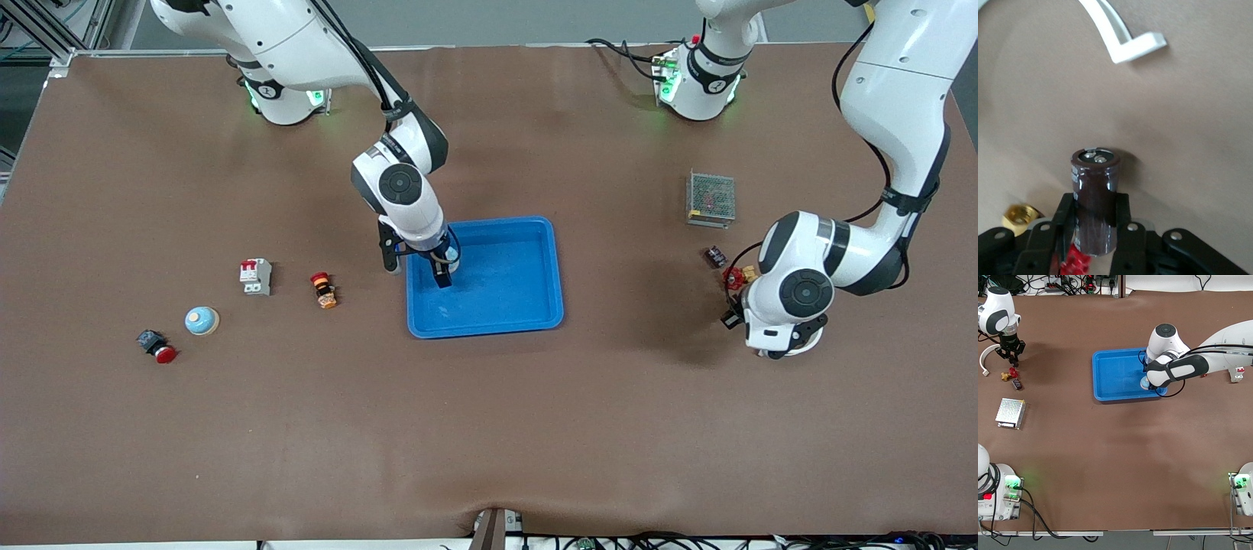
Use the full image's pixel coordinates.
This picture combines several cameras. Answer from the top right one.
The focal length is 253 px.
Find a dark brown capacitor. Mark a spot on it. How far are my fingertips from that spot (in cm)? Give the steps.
Where the fingertips would meet: at (1095, 217), depth ≈ 16.4 cm
Dark brown capacitor: at (1095, 171), depth ≈ 13.8 cm
Ahead = object depth - fingertip depth = 13.8 - 16.4 = -2.6 cm
Right of the fingertips ≈ 0.2 cm
Down from the fingertips ≈ -3.5 cm
Total distance = sqrt(ahead^2 + right^2 + down^2) = sqrt((-2.6)^2 + 0.2^2 + (-3.5)^2) = 4.4 cm
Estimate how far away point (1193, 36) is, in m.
0.143
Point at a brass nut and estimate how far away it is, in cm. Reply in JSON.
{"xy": [1020, 217], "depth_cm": 19.5}
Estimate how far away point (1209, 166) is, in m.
0.155
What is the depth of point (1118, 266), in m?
0.085
